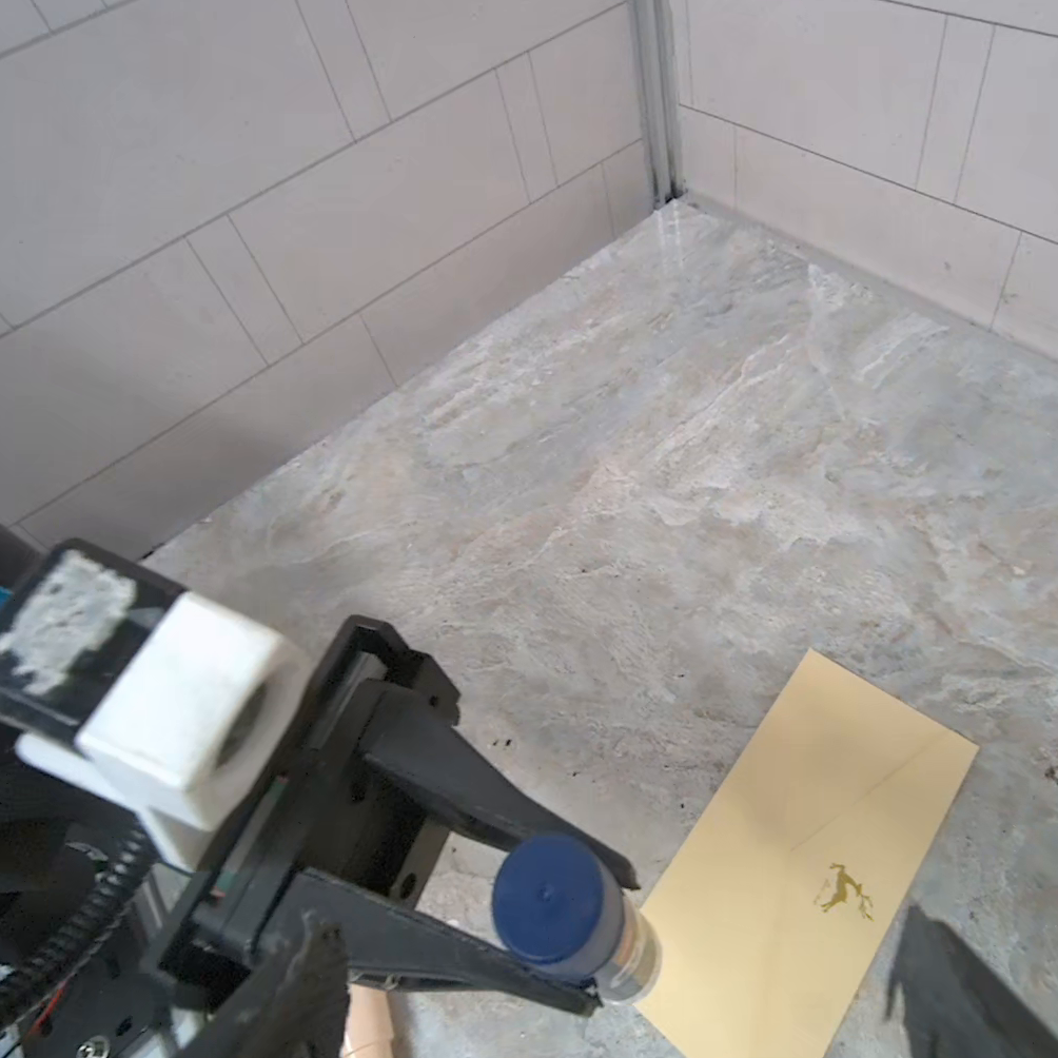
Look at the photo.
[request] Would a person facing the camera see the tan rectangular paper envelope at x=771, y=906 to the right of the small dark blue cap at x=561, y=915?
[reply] no
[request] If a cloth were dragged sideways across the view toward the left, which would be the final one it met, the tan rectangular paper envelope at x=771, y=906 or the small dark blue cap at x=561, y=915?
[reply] the small dark blue cap
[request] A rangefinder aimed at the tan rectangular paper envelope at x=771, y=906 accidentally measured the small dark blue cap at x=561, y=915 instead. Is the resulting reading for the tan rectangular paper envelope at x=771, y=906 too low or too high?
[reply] too low
